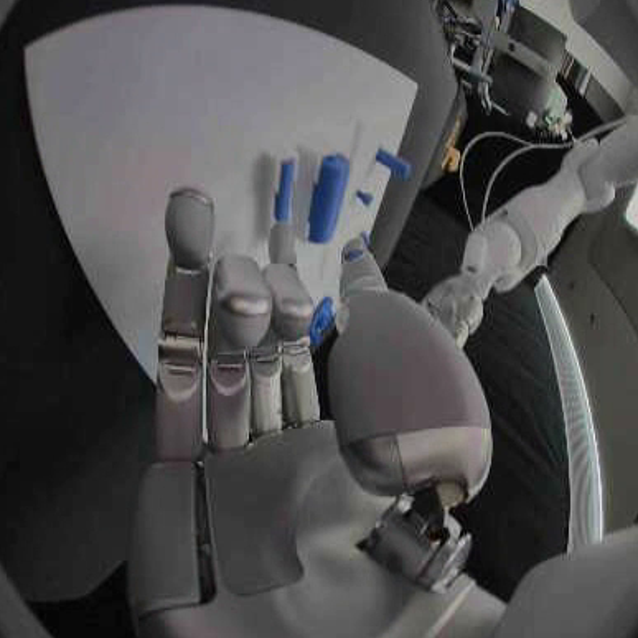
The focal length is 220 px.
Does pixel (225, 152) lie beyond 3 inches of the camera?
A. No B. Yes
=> B.
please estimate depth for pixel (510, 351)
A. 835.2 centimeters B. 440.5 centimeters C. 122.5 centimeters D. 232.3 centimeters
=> C.
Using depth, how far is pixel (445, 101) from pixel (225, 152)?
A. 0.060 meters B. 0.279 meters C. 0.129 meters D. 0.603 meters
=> D.
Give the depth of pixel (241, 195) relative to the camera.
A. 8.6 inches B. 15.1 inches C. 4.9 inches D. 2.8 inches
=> C.
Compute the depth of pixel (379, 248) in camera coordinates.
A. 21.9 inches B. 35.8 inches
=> A.
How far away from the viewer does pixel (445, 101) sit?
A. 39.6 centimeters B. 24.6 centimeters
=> A.
